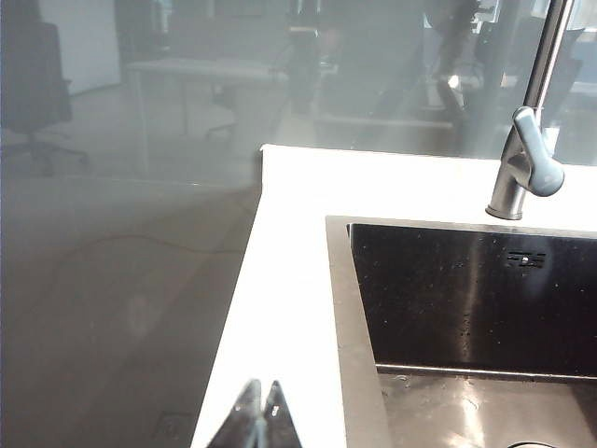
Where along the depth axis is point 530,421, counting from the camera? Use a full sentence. The camera is separated from point 530,421 by 51 cm.
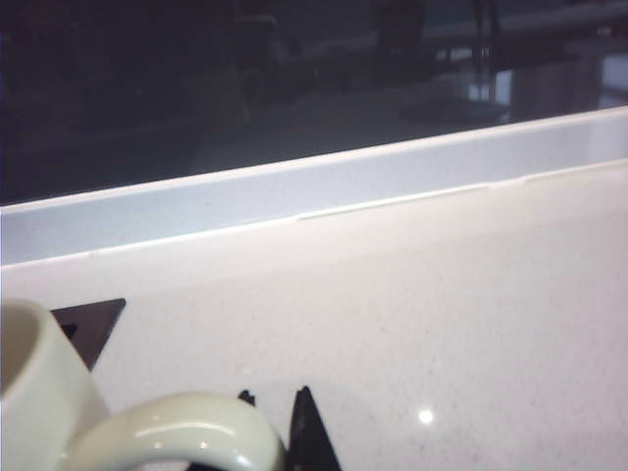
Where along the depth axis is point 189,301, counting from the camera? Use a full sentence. The camera is separated from point 189,301 by 32 cm.
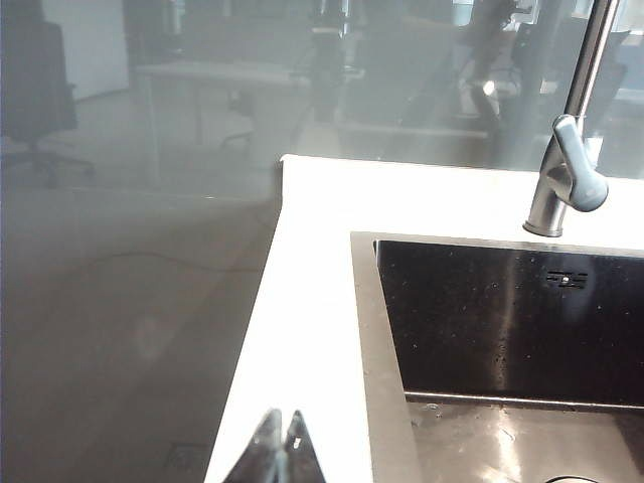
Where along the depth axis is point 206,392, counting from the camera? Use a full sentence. The camera is separated from point 206,392 by 76 cm.
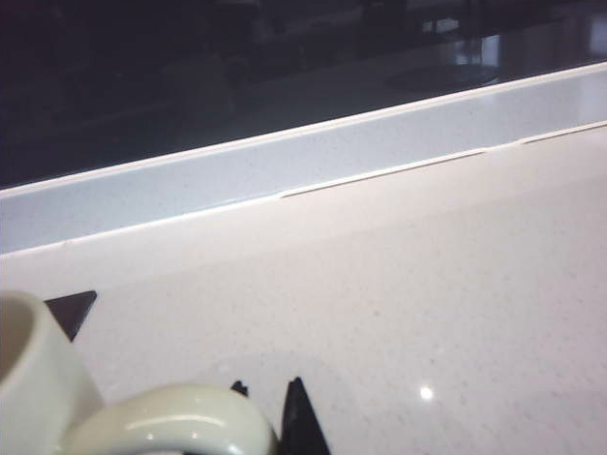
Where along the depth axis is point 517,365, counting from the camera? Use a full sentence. The camera is separated from point 517,365 by 18 cm.
